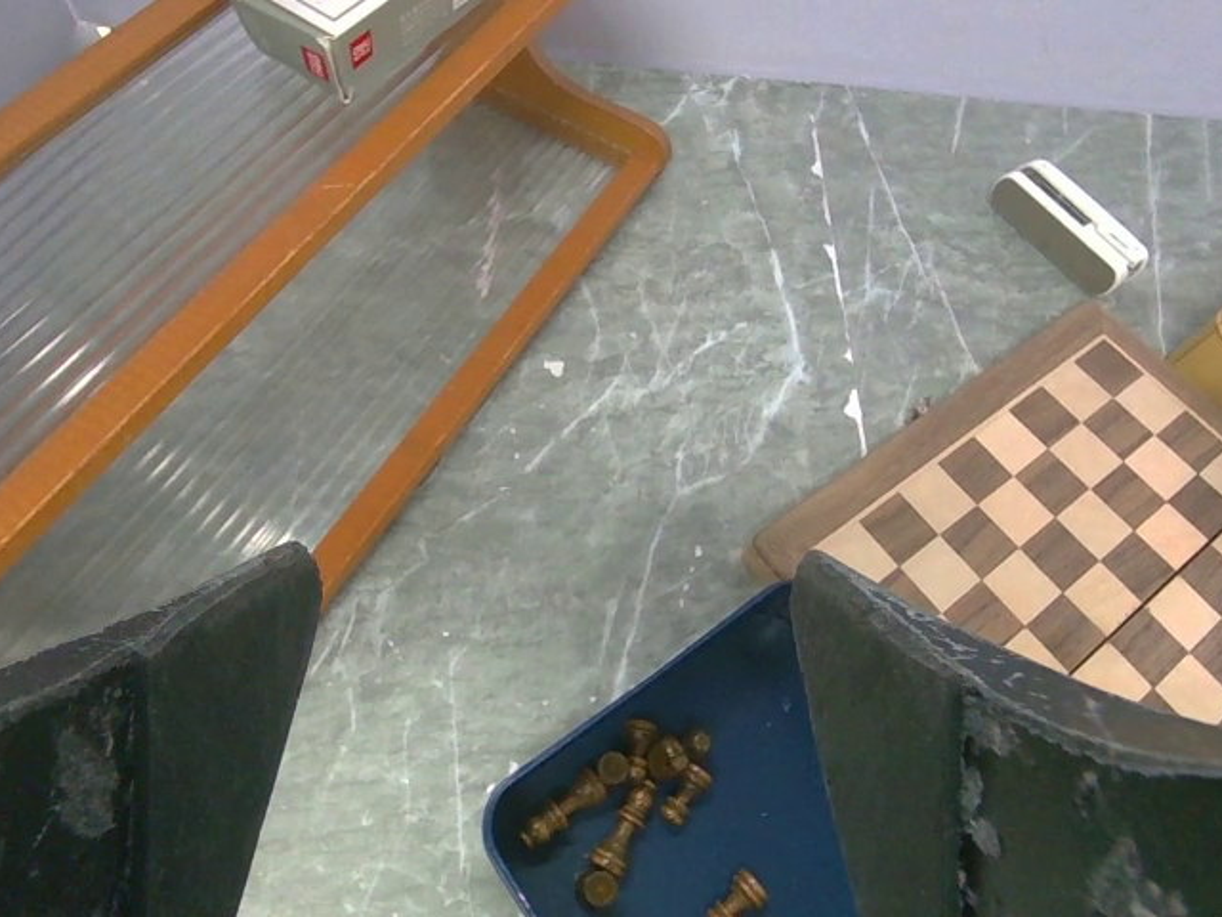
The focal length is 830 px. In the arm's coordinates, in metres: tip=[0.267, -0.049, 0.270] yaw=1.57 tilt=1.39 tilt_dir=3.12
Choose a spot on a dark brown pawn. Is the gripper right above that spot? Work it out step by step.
Dark brown pawn: at (585, 797)
Where the gripper would land: (518, 773)
Offset right in the picture ≈ 0.029 m
Offset up in the picture ≈ -0.012 m
Picture right, in the arm's axes = (cos(yaw), sin(yaw)) = (cos(1.57), sin(1.57)) = (0.001, 1.000)
Picture up, in the arm's axes = (-sin(yaw), cos(yaw)) = (-1.000, 0.001)
Move = offset right × picture right + offset up × picture up = 0.029 × (0.001, 1.000) + (-0.012) × (-1.000, 0.001) = (0.012, 0.029) m
Goal = tip + move = (0.267, -0.049) + (0.012, 0.029) = (0.279, -0.020) m
Distance to move = √(0.012² + 0.029²) = 0.031 m
Lined up (within 0.02 m)? 0.031 ≥ 0.02, so no
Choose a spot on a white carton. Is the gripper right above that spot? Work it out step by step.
White carton: at (348, 39)
Where the gripper would land: (518, 773)
Offset right in the picture ≈ -0.085 m
Offset up in the picture ≈ 0.248 m
Picture right, in the arm's axes = (cos(yaw), sin(yaw)) = (cos(1.57), sin(1.57)) = (0.001, 1.000)
Picture up, in the arm's axes = (-sin(yaw), cos(yaw)) = (-1.000, 0.001)
Move = offset right × picture right + offset up × picture up = -0.085 × (0.001, 1.000) + 0.248 × (-1.000, 0.001) = (-0.248, -0.085) m
Goal = tip + move = (0.267, -0.049) + (-0.248, -0.085) = (0.019, -0.134) m
Distance to move = √((-0.248)² + (-0.085)²) = 0.262 m
Lined up (within 0.02 m)? 0.262 ≥ 0.02, so no
